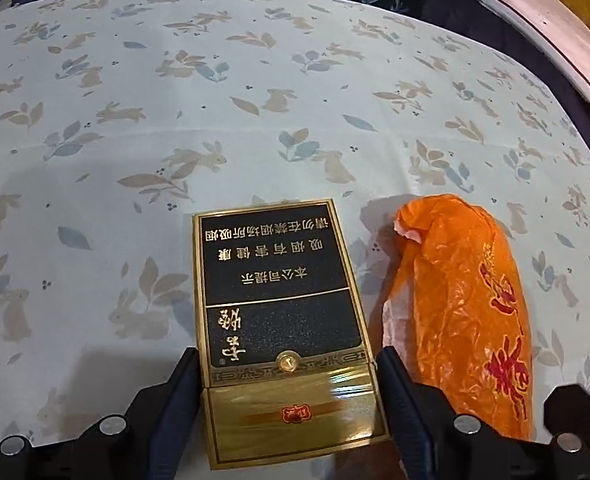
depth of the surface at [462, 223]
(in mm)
Looking through the camera, the surface at [462, 223] is about 147mm away.

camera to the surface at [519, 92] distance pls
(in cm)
Relative to the camera, the surface at [519, 92] sits at a depth of 29.9cm.

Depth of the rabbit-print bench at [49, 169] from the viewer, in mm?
The distance from the camera to the rabbit-print bench at [49, 169] is 151mm.

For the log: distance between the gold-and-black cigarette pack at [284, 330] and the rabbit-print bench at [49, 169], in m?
Going straight from the gold-and-black cigarette pack at [284, 330] to the rabbit-print bench at [49, 169] covers 0.141m.

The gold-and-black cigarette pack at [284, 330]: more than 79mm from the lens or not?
yes

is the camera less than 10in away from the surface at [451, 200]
yes

